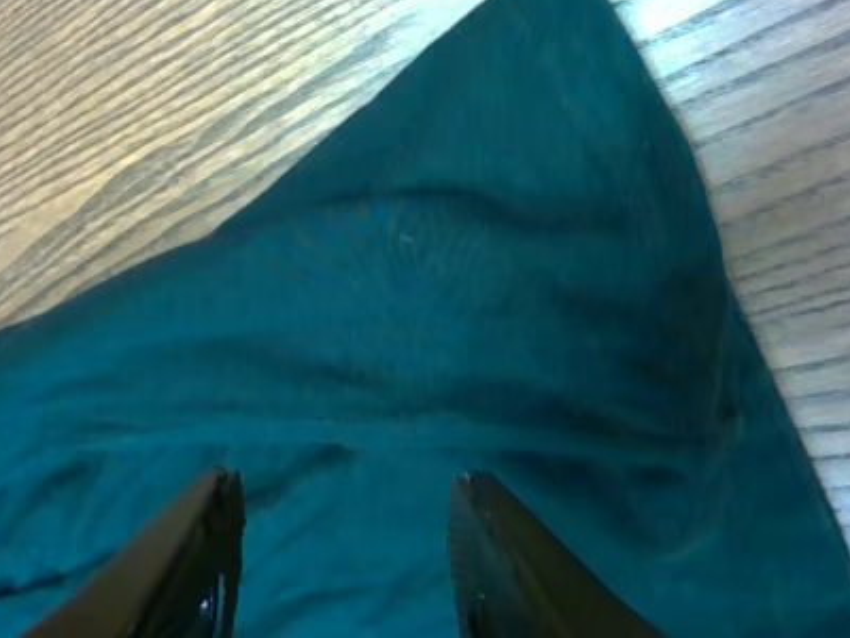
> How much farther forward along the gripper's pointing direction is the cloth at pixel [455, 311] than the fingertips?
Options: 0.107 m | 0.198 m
0.107 m
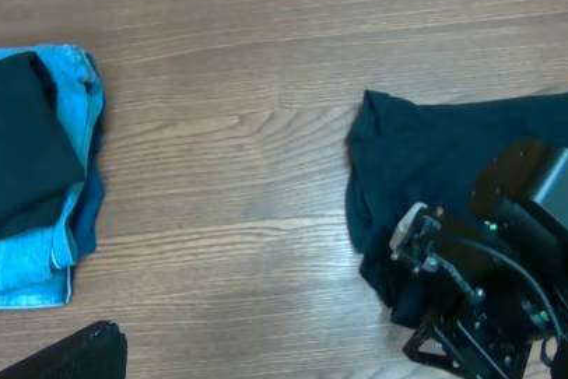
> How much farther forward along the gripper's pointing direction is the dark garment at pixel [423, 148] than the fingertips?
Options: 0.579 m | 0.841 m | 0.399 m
0.399 m
